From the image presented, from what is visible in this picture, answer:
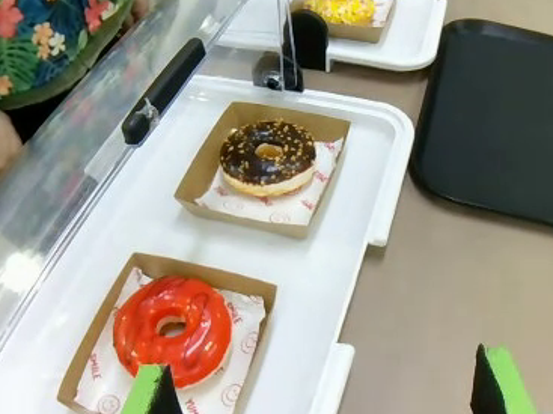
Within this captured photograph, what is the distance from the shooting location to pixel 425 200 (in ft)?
1.665

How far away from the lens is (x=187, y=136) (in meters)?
0.586

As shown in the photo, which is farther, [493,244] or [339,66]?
[339,66]

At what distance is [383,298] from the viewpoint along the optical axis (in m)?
0.443

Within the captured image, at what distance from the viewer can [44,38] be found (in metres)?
0.640

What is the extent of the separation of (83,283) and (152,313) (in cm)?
10.6

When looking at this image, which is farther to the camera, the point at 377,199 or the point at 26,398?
the point at 377,199

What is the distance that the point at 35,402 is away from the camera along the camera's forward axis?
397 mm

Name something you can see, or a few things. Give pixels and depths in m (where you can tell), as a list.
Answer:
- raised clear lid (89,190)
- bare worktop (510,289): 0.439 m
- white tray (362,158): 0.541 m

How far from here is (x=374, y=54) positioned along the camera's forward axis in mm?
623

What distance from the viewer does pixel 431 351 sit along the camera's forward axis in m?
0.409

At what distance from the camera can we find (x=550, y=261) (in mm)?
452

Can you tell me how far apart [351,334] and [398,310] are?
0.147ft

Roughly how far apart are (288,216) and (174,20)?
0.653 ft

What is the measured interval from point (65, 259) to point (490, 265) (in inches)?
15.29

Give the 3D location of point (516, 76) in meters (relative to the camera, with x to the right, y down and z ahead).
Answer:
(0.299, -0.164, 0.625)

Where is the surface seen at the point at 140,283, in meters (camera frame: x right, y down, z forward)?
(-0.113, 0.064, 0.445)

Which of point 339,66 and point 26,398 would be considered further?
point 339,66
